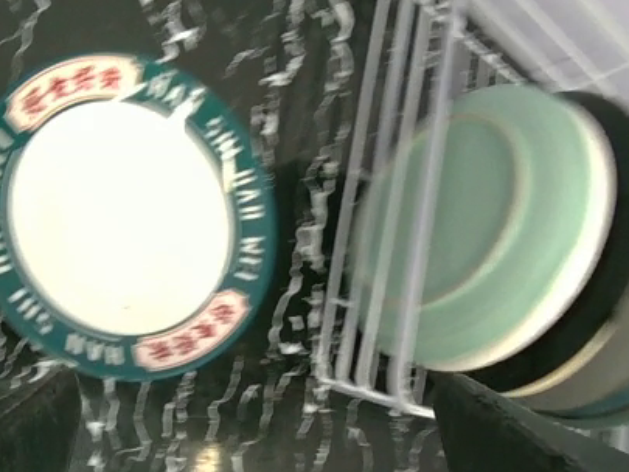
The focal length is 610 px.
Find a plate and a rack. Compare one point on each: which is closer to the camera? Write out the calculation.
Plate: at (120, 219), depth ≈ 37.9 cm
Rack: at (420, 20), depth ≈ 57.0 cm
Compare the depths: 37.9 < 57.0
Closer to the camera: plate
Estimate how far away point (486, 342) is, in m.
0.362
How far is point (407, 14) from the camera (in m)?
0.560
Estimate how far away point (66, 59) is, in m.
0.345
